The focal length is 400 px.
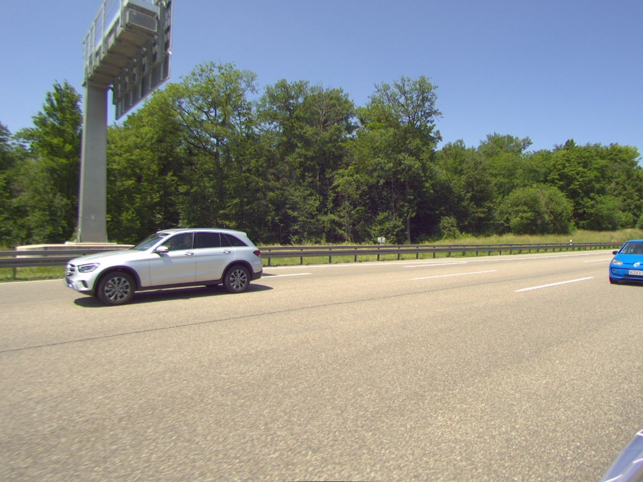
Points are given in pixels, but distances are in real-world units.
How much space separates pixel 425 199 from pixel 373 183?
30.5 feet

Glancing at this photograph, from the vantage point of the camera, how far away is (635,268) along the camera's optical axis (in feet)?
41.1

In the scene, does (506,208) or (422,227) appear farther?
(506,208)

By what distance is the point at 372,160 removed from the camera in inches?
2208

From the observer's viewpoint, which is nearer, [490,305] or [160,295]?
[490,305]

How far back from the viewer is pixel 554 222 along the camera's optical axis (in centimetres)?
7434

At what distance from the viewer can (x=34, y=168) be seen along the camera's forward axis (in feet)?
149

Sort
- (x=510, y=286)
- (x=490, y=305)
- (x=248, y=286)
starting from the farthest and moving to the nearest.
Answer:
(x=510, y=286) → (x=248, y=286) → (x=490, y=305)

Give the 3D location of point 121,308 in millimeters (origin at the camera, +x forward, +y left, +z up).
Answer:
(8266, 4085, -1330)

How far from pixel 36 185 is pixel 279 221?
2851cm

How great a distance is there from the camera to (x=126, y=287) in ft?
28.7

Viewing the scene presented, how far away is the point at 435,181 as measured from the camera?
199 ft

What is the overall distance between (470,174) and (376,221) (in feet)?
58.7

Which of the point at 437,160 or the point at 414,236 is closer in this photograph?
the point at 414,236

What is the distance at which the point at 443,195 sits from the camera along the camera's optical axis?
61896 mm

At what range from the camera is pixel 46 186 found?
1662 inches

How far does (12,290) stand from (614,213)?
95551 millimetres

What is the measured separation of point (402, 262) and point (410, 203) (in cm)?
3543

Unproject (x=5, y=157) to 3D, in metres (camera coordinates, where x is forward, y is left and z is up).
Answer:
(46.60, 36.35, 9.27)

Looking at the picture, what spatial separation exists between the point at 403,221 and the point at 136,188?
126 feet

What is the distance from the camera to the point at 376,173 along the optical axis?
189 ft

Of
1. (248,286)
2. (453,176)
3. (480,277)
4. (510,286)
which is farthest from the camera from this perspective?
(453,176)

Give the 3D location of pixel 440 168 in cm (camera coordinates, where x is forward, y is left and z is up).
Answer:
(7034, -2121, 1239)
